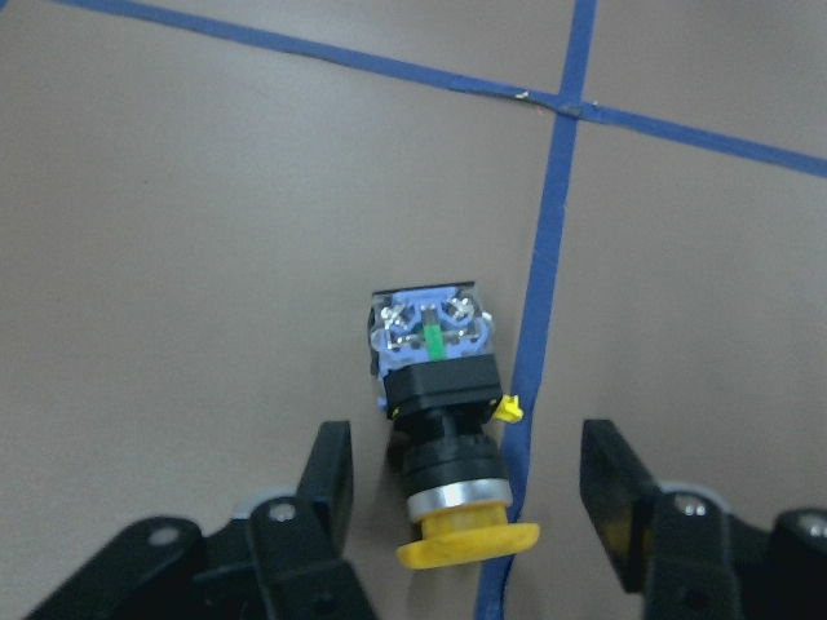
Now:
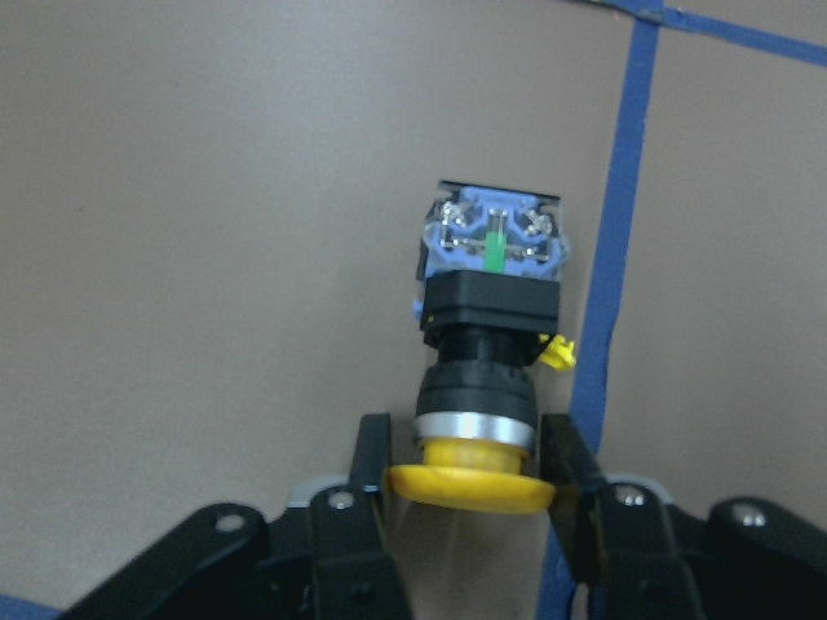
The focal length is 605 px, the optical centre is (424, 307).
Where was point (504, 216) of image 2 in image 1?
[433, 309]
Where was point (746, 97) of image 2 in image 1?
[653, 182]
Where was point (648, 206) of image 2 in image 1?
[566, 283]
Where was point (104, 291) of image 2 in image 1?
[80, 374]
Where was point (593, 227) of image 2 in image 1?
[518, 305]
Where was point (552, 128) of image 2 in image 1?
[482, 215]
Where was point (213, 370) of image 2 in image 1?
[179, 444]
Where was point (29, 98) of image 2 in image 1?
[11, 196]
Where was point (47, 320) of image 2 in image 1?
[29, 403]
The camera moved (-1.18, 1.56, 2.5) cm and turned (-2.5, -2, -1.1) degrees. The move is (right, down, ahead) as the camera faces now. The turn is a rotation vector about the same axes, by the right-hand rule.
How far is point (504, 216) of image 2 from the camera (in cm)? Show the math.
Same point in image 1: (433, 309)
Lens distortion: small
Corrected for the turn = (433, 309) rotated by (2.5, 2, 1.1) degrees = (454, 283)
Disparity in y = 283 - 216 = 67 px
Pixels from centre = 283 - 307 = -24 px
Depth = (focal length × move down - pixels from centre × move ahead) / disparity = (605 × 1.56 - (-24) × 2.5) / 67 = (943.8 - (-60)) / 67 = 1003.8 / 67 = 15.0 cm
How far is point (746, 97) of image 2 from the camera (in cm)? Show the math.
Same point in image 1: (653, 182)
Lens distortion: small
Corrected for the turn = (653, 182) rotated by (2.5, 2, 1.1) degrees = (683, 157)
Disparity in x = 683 - 746 = -63 px
Pixels from centre = 683 - 424 = 259 px
Depth = (focal length × move right - pixels from centre × move ahead) / disparity = (605 × (-1.18) - 259 × 2.5) / (-63) = (-713.9 - 647.5) / (-63) = -1361.4 / (-63) = 21.6 cm
